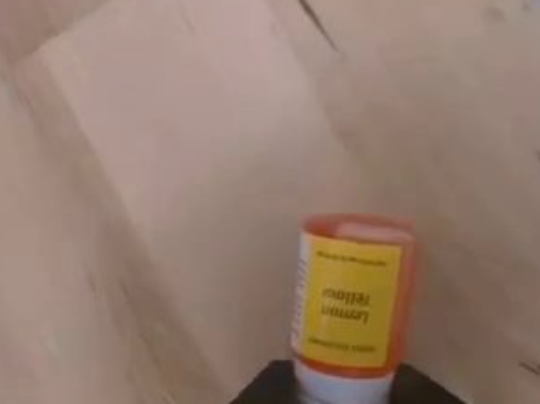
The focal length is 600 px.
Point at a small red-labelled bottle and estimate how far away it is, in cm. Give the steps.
Pixel: (357, 258)
Edges: (293, 350), (401, 361)
Size in pixels = sqrt((401 - 293)^2 + (361 - 350)^2) = 109 px
Real size: about 1.7 cm
Depth = focal length * real size / size in pixels = 600 * 1.7 / 109 = 9.4 cm
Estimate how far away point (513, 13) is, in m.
0.094
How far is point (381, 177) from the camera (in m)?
0.101
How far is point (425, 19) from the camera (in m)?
0.096
